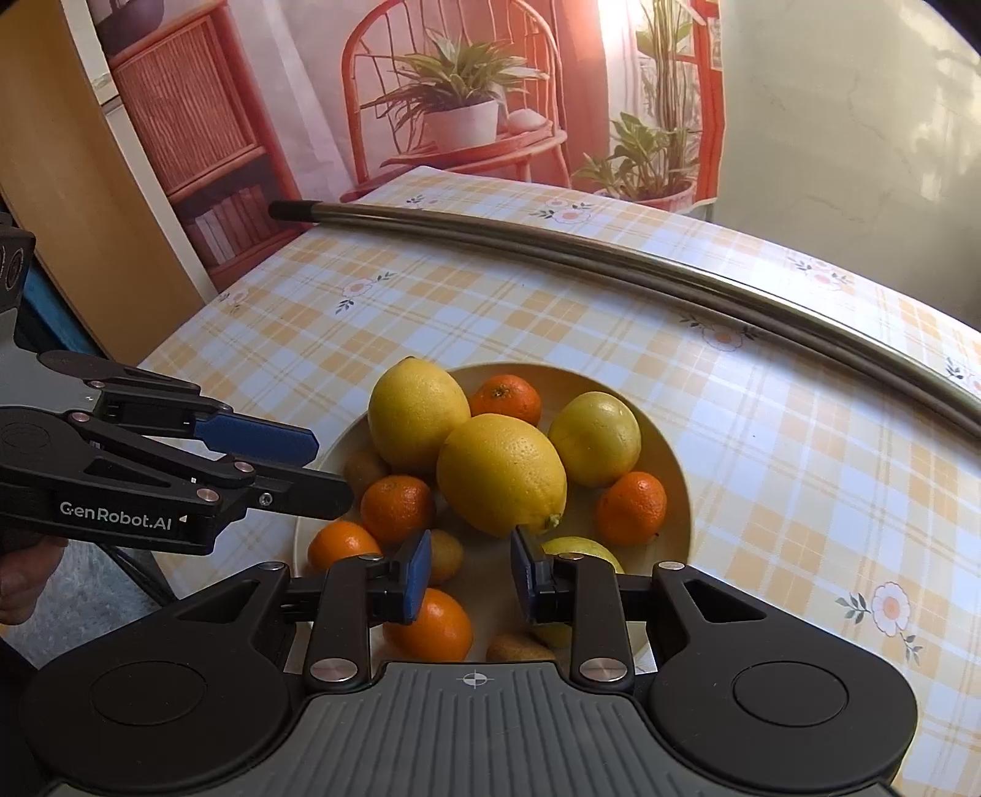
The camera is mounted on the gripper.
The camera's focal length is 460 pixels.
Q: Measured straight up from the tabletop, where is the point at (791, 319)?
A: 0.022 meters
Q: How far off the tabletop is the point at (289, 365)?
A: 0.000 meters
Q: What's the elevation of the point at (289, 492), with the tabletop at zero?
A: 0.089 meters
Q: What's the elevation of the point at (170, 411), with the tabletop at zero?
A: 0.110 meters
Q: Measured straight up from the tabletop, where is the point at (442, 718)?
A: 0.154 meters
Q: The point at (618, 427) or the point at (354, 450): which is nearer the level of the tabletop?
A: The point at (354, 450)
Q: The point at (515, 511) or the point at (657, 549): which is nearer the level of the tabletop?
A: The point at (657, 549)
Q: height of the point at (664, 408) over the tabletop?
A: 0.000 meters
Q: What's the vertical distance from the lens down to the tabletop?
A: 0.212 meters
